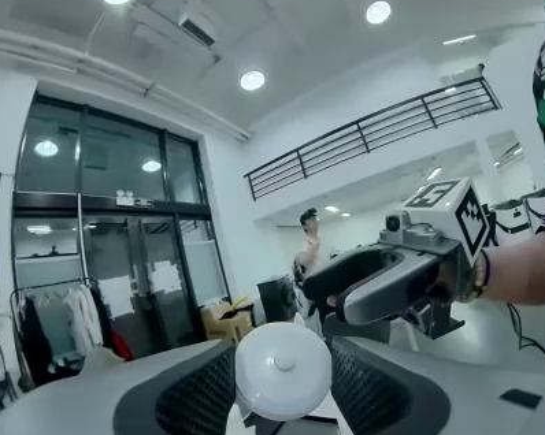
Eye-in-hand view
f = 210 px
Camera distance of the surface at (416,155)? In m, please. Round it. Digits only.
Answer:
3.9
Is the camera more than 9 m away from the surface at (222,257)?
Answer:
no
What's the distance to the surface at (347,58) from the camera position? In m, please. Round it. Digits only.
Answer:
4.5
